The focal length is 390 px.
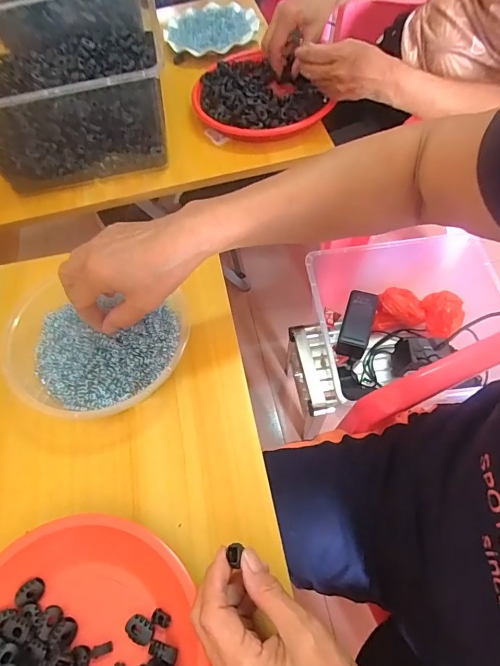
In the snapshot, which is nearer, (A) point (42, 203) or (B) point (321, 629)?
(B) point (321, 629)

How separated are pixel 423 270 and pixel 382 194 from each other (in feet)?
1.489

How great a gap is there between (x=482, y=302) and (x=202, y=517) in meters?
0.679

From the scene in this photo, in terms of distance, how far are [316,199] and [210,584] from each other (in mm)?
310

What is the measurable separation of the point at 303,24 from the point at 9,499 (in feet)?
2.482

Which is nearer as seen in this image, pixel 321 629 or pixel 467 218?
pixel 321 629

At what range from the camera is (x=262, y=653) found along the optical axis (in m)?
0.219

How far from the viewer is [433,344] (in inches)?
26.78

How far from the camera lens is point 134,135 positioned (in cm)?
63.6

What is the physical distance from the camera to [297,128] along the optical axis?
63.2cm

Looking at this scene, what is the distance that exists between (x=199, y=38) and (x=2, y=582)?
0.923 m

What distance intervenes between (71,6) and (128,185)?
1.177ft

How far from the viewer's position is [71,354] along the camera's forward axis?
380 millimetres

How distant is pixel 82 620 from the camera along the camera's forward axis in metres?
0.280

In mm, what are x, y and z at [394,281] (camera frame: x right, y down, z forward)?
(279, -97, 790)

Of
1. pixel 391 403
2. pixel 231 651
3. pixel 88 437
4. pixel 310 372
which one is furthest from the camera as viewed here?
pixel 310 372

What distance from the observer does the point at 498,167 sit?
0.883ft

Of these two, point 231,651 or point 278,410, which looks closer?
point 231,651

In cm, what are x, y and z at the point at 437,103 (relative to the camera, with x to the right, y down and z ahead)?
(26.6, -32.5, 60.6)

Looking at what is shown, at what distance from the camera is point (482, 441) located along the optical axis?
36.6 centimetres

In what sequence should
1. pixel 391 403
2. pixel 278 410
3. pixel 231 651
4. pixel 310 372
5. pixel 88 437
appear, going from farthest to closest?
pixel 278 410
pixel 310 372
pixel 391 403
pixel 88 437
pixel 231 651

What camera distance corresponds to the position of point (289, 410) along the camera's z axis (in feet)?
2.997

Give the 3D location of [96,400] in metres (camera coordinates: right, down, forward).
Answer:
(-0.152, 0.067, 0.370)
